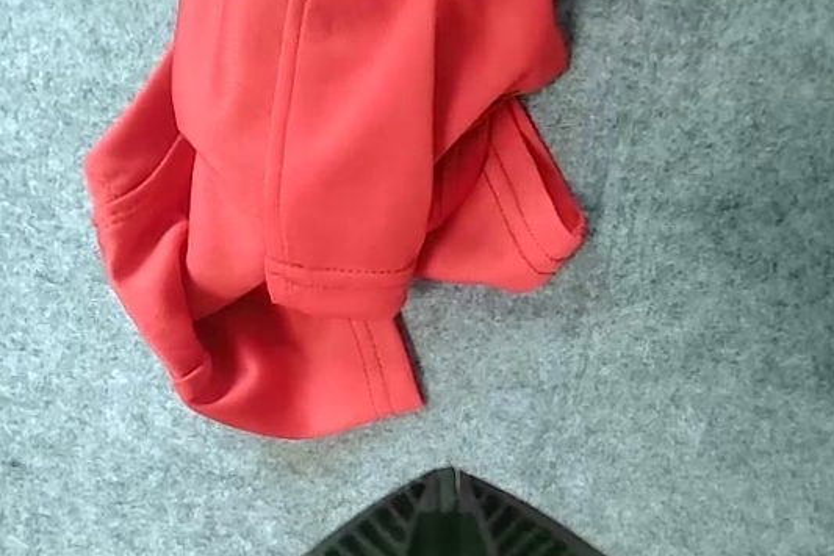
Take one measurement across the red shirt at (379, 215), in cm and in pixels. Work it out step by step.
Actual size ≈ 15.7 cm
Endpoints: (91, 215), (584, 215)
Size in the image = 584 − 91 = 493 px
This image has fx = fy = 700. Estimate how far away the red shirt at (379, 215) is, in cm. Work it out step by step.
Distance from the camera = focal length × actual size ÷ size in the image = 700 × 15.7 ÷ 493 = 22.3 cm
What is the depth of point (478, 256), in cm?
23.9
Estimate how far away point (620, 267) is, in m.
0.247
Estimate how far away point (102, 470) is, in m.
0.295
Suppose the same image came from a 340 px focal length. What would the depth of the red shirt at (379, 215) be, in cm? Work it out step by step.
Distance from the camera = focal length × actual size ÷ size in the image = 340 × 15.7 ÷ 493 = 10.8 cm
